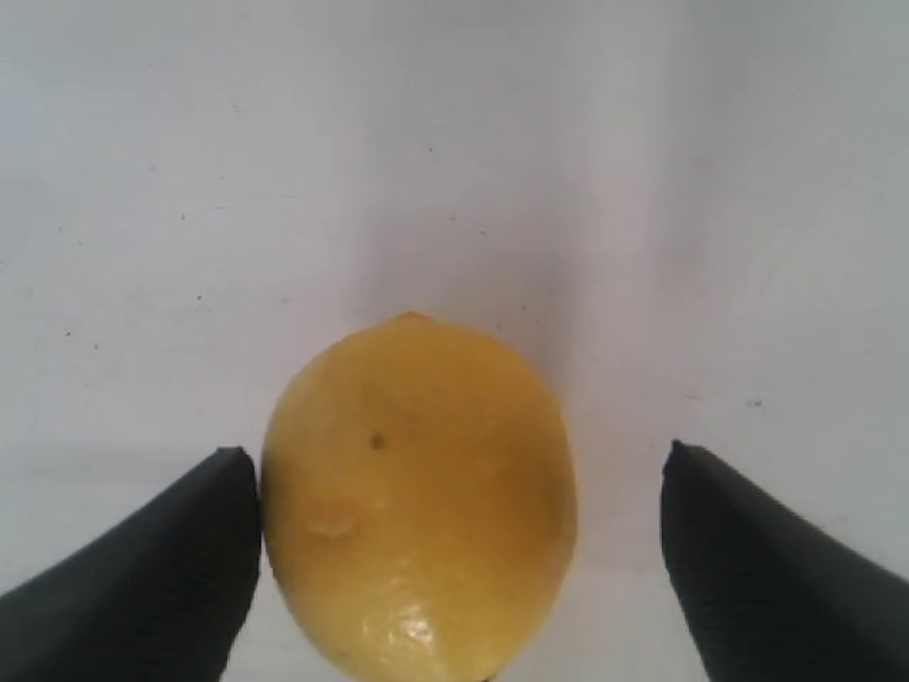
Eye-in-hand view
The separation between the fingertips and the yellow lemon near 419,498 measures 1 inch.
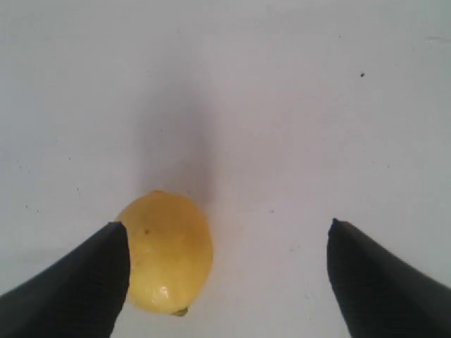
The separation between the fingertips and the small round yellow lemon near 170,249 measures 2 inches.
